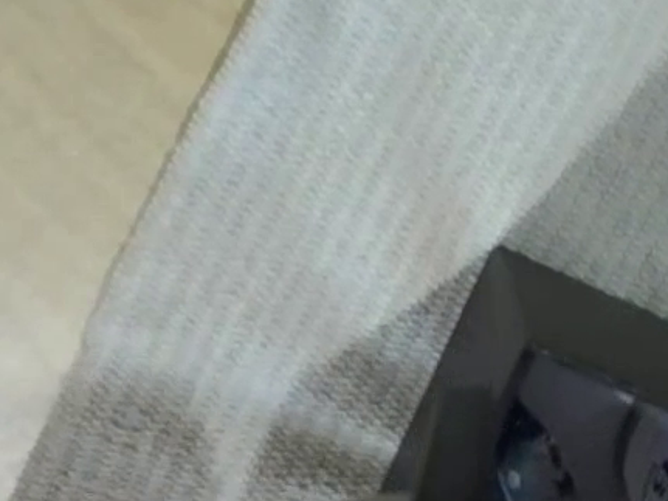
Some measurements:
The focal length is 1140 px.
Prompt: Camera distance of the pale cloth at pixel [465, 70]? Tell me briefly.
Response: Roughly 27.9 cm from the viewpoint.

Prompt: Find the distance between point [228, 275] and the camera. Tell me briefly.
Response: Depth: 29.3 cm.

Prompt: what depth is point [287, 267] at
Answer in a sentence.
Response: I'd estimate 29.2 cm.

Prompt: Tell me if point [361, 158] is nearer to the camera than 60 cm.
Response: yes

Prompt: distance from the pale cloth at pixel [465, 70] to point [228, 275]? Tell me briefly.
Response: ~7.7 cm

Prompt: Let me know the depth of point [343, 363]. Answer in a sentence.
Response: The camera is 29.5 cm from point [343, 363].

